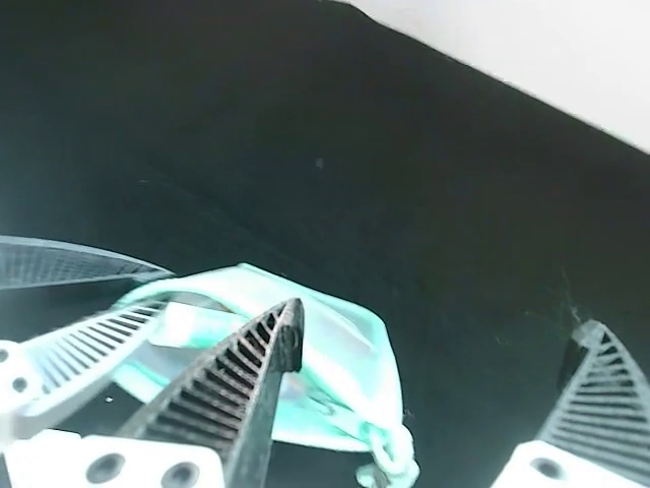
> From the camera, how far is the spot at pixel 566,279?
About 15.8 in.
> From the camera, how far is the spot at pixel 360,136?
About 19.2 in.
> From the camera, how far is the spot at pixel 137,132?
About 19.6 in.
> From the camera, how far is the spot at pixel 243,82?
About 21.0 in.
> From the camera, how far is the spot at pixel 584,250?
About 16.3 in.
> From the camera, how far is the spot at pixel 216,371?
About 4.0 in.
